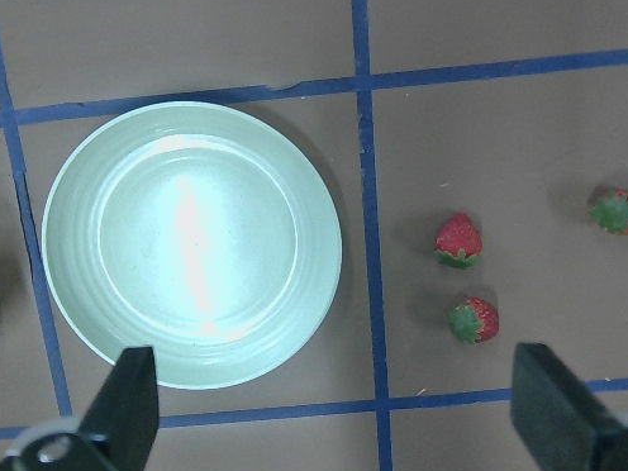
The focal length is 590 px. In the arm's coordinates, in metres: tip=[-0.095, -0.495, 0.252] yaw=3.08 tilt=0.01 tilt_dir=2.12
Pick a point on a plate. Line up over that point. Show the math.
Plate: at (193, 228)
Spot straight below the gripper: (314, 195)
Error right in the picture ~ -0.084 m
Error up in the picture ~ -0.024 m
Picture right, in the arm's axes = (cos(yaw), sin(yaw)) = (cos(3.08), sin(3.08)) = (-0.998, 0.062)
Picture up, in the arm's axes = (-sin(yaw), cos(yaw)) = (-0.062, -0.998)
Move = error right * picture right + error up * picture up = -0.084 * (-0.998, 0.062) + (-0.024) * (-0.062, -0.998) = (0.085, 0.019) m
Goal = tip + move = (-0.095, -0.495) + (0.085, 0.019) = (-0.010, -0.476) m
Distance to move = sqrt(0.085**2 + 0.019**2) = 0.087 m
Already lined up (within 0.02 m)? 0.087 >= 0.02, so no
